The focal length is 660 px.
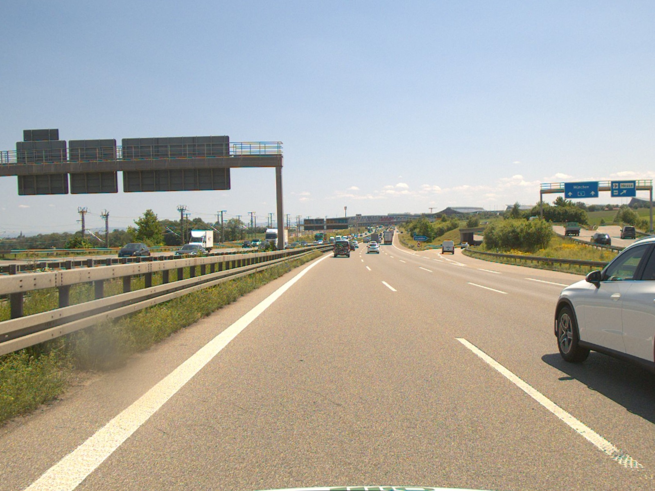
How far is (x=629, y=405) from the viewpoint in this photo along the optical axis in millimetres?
6498

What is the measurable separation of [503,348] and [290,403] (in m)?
4.74

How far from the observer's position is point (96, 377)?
7604 mm

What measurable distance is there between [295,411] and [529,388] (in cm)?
273

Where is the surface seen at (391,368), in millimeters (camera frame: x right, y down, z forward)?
(818, 1489, 8360)

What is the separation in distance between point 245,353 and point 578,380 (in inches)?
176

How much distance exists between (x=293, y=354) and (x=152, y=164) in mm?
47761

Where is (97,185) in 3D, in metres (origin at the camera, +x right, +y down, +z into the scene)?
(-19.32, -4.86, 56.15)

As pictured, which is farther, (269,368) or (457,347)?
(457,347)

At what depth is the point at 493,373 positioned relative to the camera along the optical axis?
26.4 ft

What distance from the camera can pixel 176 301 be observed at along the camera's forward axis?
13.5 m

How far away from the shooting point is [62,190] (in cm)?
5619

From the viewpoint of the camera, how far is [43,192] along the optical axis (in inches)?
2223

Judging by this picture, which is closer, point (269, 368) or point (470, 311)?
point (269, 368)

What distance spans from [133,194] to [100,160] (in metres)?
3.86

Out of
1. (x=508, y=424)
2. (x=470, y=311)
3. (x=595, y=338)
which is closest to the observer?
(x=508, y=424)

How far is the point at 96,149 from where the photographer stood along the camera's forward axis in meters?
55.8

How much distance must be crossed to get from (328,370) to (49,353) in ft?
10.6

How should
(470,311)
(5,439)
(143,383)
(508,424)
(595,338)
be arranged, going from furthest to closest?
(470,311) > (595,338) > (143,383) > (508,424) > (5,439)

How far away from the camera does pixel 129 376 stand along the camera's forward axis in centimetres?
782

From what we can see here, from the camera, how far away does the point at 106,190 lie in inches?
2208

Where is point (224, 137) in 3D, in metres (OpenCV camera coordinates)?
(-8.55, -8.57, 55.10)

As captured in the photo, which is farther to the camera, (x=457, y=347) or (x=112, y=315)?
(x=457, y=347)
